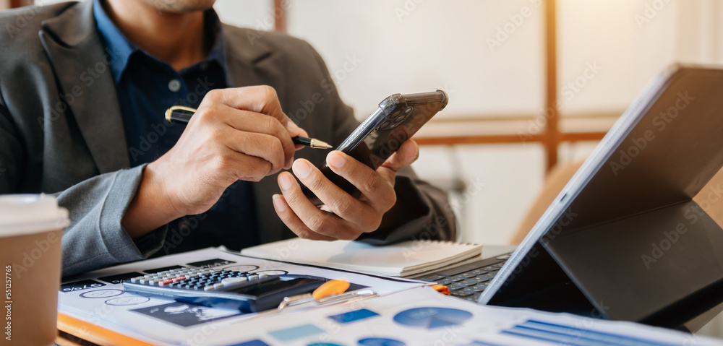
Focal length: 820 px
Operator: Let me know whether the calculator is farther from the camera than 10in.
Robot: yes
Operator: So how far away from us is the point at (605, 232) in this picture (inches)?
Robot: about 21in
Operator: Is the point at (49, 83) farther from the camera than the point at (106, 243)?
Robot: yes
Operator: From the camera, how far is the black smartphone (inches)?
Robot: about 25in
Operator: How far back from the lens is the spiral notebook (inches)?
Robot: about 28in
